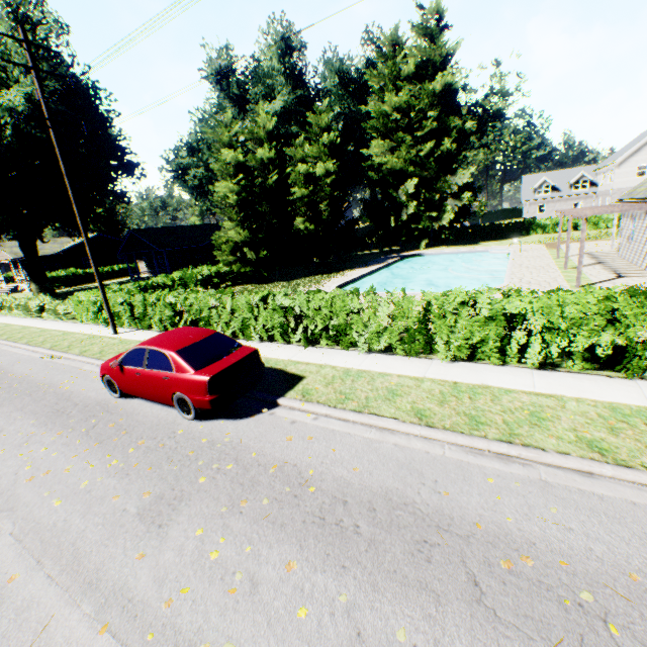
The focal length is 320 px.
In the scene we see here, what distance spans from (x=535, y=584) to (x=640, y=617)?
829mm

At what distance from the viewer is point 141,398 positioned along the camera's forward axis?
8609mm

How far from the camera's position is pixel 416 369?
823 cm

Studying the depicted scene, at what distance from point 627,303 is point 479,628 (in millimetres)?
6743

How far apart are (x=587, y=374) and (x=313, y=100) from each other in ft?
167

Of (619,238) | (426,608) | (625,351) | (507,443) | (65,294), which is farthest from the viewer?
(65,294)

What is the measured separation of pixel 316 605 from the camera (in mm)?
3410

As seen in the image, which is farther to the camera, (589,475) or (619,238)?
(619,238)

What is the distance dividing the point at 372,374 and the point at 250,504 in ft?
14.3

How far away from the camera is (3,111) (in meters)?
22.1

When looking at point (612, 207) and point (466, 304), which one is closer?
point (466, 304)

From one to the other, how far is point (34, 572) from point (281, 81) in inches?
1622

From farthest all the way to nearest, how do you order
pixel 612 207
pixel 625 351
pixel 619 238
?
pixel 619 238 → pixel 612 207 → pixel 625 351

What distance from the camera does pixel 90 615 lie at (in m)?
3.56

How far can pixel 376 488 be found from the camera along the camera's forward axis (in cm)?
482

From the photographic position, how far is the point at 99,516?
4898mm

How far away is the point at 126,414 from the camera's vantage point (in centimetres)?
784

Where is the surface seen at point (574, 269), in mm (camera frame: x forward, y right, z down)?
(18250, 14172, -3051)

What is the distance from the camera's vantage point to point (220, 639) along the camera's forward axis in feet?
10.5

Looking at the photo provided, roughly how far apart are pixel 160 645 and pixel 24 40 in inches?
735

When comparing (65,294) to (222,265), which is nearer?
(222,265)

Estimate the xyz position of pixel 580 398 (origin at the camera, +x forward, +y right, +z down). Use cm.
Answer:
(623, 496, 145)

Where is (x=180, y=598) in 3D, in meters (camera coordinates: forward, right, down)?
(3.62, -1.60, 3.08)
